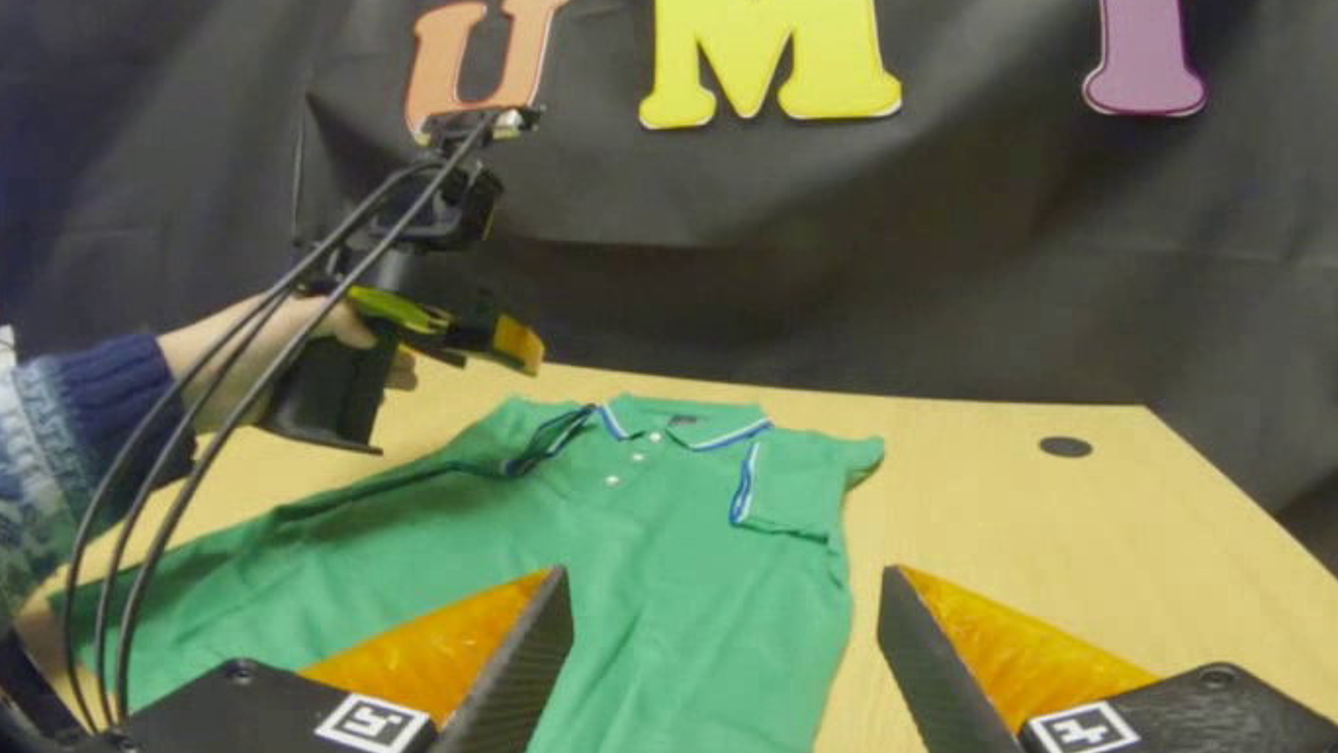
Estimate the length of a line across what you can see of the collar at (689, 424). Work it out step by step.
Real size ~ 15.5 cm
Edges: (598, 417), (762, 431)
Size in the image = sqrt((762 - 598)**2 + (431 - 417)**2) = 165 px
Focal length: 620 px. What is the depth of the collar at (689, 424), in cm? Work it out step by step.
Depth = focal length * real size / size in the image = 620 * 15.5 / 165 = 58.2 cm
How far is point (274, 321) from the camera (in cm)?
26.6
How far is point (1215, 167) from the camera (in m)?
0.51
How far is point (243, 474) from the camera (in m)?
0.40
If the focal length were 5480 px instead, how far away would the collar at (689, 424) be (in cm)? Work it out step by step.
Depth = focal length * real size / size in the image = 5480 * 15.5 / 165 = 514.8 cm
